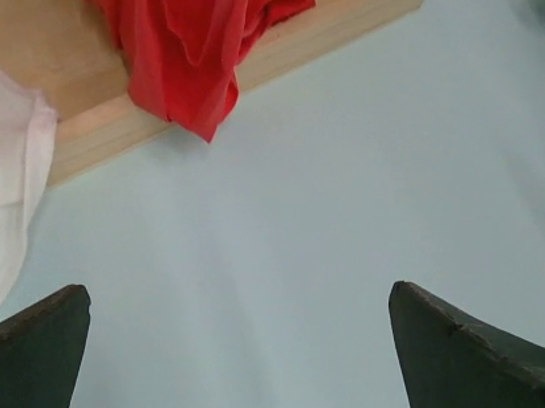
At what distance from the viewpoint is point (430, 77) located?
1.654 feet

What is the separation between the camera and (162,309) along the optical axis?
0.379 metres

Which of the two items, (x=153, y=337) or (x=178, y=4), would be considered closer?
(x=178, y=4)

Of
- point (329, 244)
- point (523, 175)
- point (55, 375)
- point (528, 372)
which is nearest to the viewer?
point (528, 372)

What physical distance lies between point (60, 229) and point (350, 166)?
0.245 m

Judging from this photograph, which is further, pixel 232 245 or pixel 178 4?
pixel 232 245

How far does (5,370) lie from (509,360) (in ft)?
0.300

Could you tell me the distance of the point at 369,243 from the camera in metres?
0.422

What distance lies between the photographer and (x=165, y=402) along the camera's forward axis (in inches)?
13.84

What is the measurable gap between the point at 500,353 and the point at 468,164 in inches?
15.73

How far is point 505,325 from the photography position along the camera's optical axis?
40.6cm

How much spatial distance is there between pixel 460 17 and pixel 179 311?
1.332ft

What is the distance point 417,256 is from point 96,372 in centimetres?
26.2

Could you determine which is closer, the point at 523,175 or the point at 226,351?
the point at 226,351

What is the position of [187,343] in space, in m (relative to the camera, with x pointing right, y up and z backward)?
(-0.062, -0.102, -0.371)

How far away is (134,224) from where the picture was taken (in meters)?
0.406

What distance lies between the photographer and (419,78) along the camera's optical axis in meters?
0.502

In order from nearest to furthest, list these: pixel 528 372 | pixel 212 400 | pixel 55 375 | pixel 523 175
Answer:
pixel 528 372 → pixel 55 375 → pixel 212 400 → pixel 523 175

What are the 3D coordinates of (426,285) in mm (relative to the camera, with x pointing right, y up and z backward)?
(121, -65, -412)

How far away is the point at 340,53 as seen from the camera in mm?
504

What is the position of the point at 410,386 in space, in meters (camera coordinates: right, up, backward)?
(0.036, -0.047, -0.133)

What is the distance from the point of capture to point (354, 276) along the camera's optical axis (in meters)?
0.409

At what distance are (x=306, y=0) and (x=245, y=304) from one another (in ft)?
0.829
